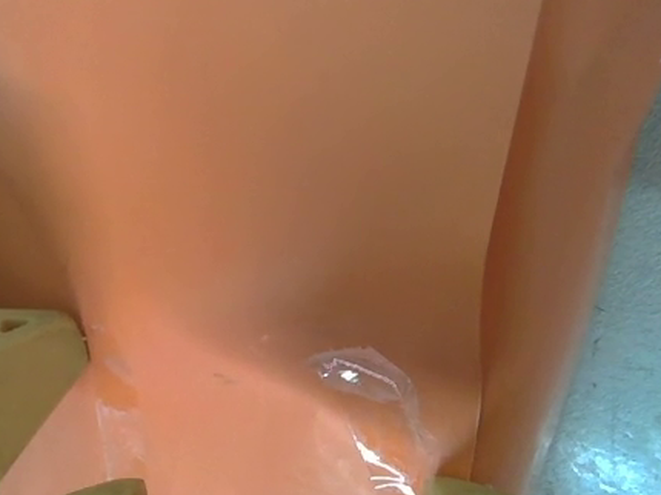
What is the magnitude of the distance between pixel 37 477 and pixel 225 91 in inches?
4.94

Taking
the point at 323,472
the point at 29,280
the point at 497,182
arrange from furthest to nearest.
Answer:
1. the point at 29,280
2. the point at 323,472
3. the point at 497,182

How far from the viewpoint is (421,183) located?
0.085m

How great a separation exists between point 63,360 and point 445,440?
0.285 feet

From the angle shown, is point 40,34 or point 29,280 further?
point 29,280

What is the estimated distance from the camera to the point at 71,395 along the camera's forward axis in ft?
0.469

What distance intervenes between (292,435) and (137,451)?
45mm

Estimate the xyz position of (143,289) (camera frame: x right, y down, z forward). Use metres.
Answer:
(-0.036, 0.008, 0.113)

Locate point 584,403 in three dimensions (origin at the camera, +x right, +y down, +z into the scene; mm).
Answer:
(61, 37, 147)

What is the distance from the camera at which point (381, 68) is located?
0.083 metres

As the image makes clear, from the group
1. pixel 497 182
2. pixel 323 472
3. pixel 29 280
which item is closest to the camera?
pixel 497 182

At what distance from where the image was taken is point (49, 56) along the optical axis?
0.109 metres

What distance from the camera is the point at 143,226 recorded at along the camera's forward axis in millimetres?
109

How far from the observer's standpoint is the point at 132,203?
0.109 metres

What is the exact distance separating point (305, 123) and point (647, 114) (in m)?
0.075

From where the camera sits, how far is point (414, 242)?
3.44 inches

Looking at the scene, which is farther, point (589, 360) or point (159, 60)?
point (589, 360)

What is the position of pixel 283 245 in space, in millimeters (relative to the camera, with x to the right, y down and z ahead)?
(-8, 0, 97)

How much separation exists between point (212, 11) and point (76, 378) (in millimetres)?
89

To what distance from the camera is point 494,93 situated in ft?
0.263

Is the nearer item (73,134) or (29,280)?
(73,134)

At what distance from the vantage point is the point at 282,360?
104 mm

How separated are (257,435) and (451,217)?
0.058 meters
